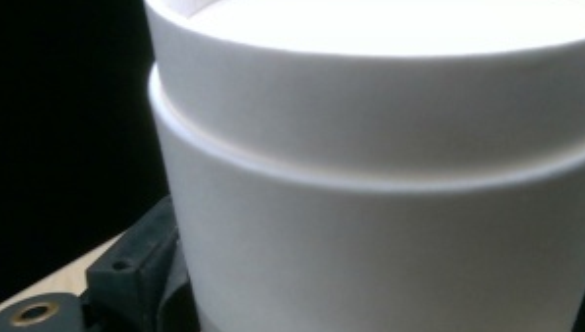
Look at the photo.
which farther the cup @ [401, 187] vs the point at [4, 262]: the point at [4, 262]
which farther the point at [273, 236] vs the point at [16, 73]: the point at [16, 73]
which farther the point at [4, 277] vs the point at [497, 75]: the point at [4, 277]
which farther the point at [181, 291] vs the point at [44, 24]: the point at [44, 24]
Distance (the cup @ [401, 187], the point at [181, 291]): 48 millimetres
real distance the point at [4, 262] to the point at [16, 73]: 300 millimetres
